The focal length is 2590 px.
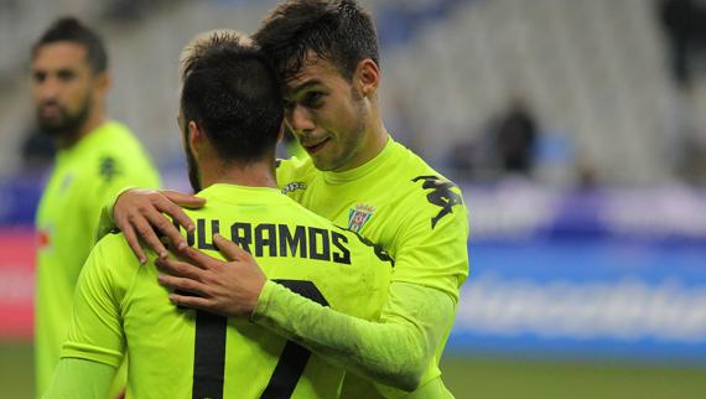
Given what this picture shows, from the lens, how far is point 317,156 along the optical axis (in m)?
7.44

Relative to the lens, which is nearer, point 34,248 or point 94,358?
point 94,358

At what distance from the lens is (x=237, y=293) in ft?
20.2

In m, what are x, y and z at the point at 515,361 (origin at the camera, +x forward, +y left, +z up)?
(25.19, -1.58, -1.57)

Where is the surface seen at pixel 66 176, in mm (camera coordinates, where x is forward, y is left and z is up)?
(12027, 1330, 106)

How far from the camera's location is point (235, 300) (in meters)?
6.16

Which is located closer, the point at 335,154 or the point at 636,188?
the point at 335,154

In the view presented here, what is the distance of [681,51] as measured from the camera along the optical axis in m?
35.0

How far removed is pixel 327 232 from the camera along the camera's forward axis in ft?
21.4

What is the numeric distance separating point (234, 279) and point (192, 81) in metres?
0.56

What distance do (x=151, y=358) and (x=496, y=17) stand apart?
104 ft

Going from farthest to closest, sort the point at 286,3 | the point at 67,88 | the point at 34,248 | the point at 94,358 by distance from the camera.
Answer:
the point at 34,248, the point at 67,88, the point at 286,3, the point at 94,358

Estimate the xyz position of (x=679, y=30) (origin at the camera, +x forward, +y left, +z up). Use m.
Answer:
(34.65, -4.36, 2.26)

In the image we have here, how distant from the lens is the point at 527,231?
2660 cm

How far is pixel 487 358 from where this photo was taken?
83.3ft

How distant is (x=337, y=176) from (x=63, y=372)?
1.76 meters

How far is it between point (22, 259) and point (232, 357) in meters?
20.1

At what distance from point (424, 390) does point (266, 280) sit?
0.83m

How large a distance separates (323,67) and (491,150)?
24463 mm

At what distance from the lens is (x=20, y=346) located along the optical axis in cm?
2578

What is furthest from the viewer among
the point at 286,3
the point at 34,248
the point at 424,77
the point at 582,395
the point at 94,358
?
the point at 424,77

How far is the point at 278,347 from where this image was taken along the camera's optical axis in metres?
6.41

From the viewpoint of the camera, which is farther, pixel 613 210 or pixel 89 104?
pixel 613 210
